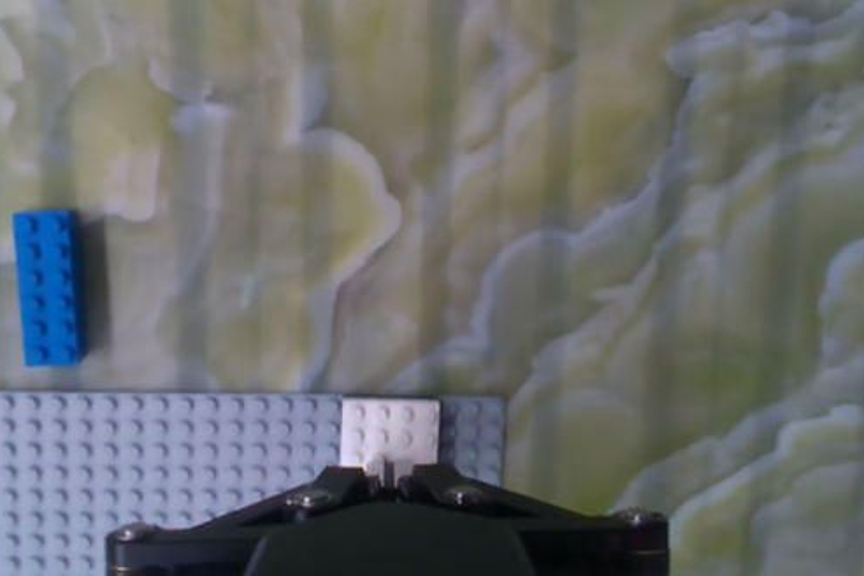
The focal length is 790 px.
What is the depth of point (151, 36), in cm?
24.3
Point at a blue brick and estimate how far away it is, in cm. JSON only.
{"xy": [50, 250], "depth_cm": 23.8}
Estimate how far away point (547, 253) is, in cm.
26.5
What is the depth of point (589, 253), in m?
0.267
